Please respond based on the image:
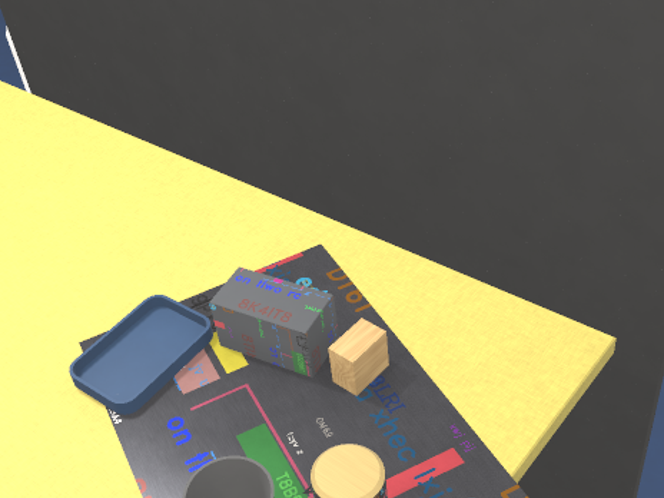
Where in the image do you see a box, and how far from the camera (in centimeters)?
(275, 321), 101.6 centimeters

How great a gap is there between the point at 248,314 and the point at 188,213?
1.064ft

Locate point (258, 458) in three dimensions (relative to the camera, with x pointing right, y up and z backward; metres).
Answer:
(-0.079, -0.225, -0.969)

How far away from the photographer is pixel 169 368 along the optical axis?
1.06m

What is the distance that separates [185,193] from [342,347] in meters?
0.45

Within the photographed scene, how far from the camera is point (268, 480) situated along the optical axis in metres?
0.83

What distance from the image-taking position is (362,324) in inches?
40.44

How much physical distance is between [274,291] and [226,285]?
2.33 inches

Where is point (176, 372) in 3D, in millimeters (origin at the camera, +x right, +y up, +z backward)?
(-185, -147, -1071)

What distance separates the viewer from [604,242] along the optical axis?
3.952 feet

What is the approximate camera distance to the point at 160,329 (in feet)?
3.69

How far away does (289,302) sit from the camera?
3.401ft

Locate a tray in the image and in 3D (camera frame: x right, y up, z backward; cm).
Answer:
(140,354), at (-23.3, -12.8, -109.7)

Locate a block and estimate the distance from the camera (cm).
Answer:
(358,357), 99.0 cm

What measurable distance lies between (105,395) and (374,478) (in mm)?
381

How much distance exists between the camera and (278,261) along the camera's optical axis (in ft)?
3.97

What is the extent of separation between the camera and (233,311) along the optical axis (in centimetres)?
103.7
